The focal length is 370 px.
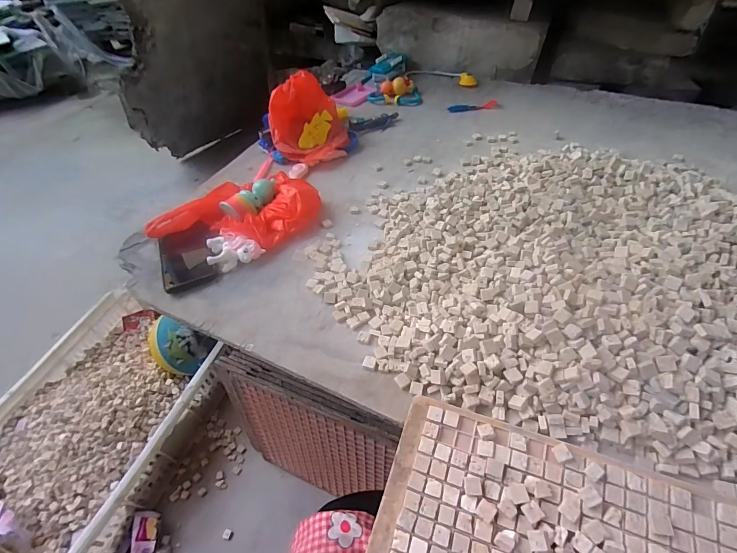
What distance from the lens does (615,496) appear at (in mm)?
343

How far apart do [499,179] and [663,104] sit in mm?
586

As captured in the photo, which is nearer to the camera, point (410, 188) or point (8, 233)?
point (410, 188)

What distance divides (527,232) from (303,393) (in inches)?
17.40

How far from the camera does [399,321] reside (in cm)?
49.3

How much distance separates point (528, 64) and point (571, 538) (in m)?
1.096

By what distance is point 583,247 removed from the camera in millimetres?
506

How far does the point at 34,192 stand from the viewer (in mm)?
1691

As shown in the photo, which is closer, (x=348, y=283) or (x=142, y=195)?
(x=348, y=283)

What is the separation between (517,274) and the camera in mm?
489

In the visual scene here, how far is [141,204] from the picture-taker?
1.745m

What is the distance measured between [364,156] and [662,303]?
0.598m

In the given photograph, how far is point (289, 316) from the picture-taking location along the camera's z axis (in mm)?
537

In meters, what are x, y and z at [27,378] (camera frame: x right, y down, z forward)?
(-0.861, 0.258, 0.938)

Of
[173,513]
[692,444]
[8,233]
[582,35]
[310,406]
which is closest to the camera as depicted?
[692,444]

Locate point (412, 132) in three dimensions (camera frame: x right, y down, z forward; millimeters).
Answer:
(102, -338, 869)

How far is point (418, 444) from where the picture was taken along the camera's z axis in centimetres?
39.6

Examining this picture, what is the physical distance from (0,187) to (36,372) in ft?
4.296

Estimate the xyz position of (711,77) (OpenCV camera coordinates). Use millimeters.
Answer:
(1080, -625, 1167)

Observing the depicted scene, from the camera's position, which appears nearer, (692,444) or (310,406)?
(692,444)

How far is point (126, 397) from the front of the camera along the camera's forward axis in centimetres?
89.0

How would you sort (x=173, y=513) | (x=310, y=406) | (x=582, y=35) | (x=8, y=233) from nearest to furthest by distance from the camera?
(x=310, y=406) → (x=173, y=513) → (x=582, y=35) → (x=8, y=233)

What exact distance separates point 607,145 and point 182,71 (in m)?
1.337
